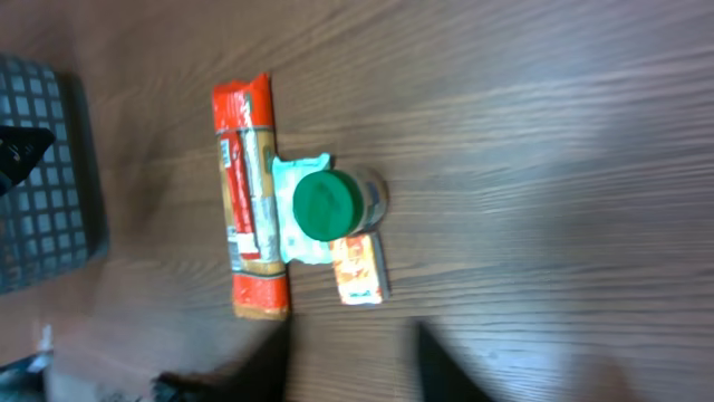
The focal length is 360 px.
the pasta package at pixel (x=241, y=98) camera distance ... 425 millimetres
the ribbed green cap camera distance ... 327 millimetres
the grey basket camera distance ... 552 millimetres
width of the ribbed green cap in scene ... 67 millimetres
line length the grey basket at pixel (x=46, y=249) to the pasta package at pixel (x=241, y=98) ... 414 millimetres
